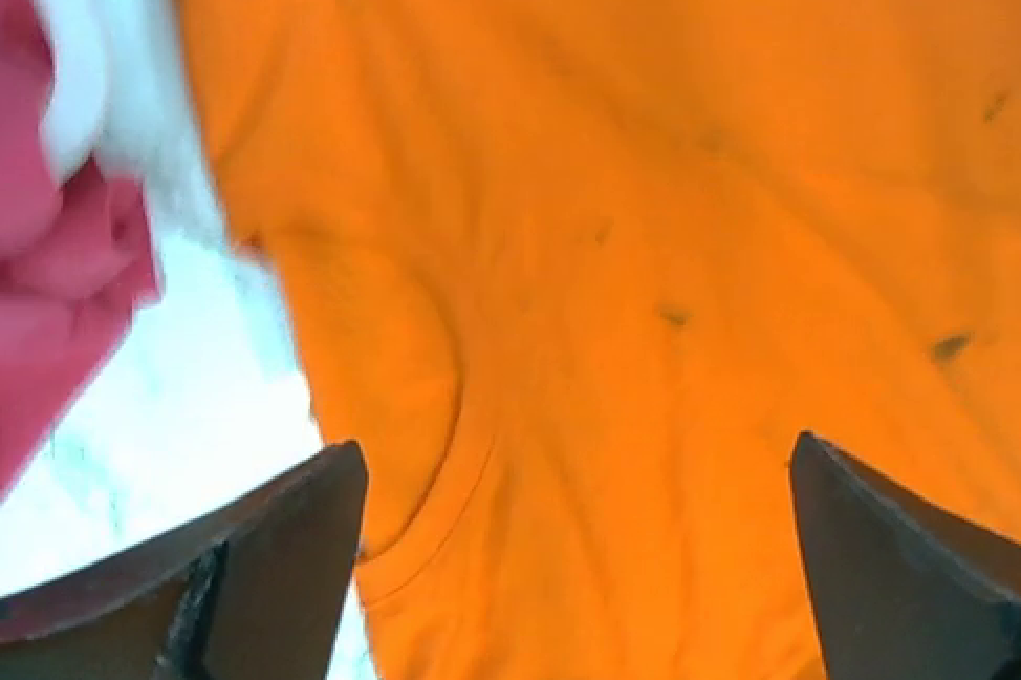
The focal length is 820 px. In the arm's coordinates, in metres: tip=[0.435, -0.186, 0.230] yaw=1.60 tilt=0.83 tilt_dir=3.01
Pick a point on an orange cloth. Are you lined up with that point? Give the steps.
Orange cloth: at (642, 162)
Spot straight below the gripper: (496, 366)
Error right in the image ~ 0.065 m
Error up in the image ~ 0.087 m
Image right, in the arm's axes = (cos(yaw), sin(yaw)) = (cos(1.60), sin(1.60)) = (-0.029, 1.000)
Image up, in the arm's axes = (-sin(yaw), cos(yaw)) = (-1.000, -0.029)
Move = error right * image right + error up * image up = 0.065 * (-0.029, 1.000) + 0.087 * (-1.000, -0.029) = (-0.089, 0.062) m
Goal = tip + move = (0.435, -0.186) + (-0.089, 0.062) = (0.346, -0.124) m
Length of the move = sqrt((-0.089)**2 + 0.062**2) = 0.108 m
Lined up (within 0.02 m)? 0.108 >= 0.02, so no
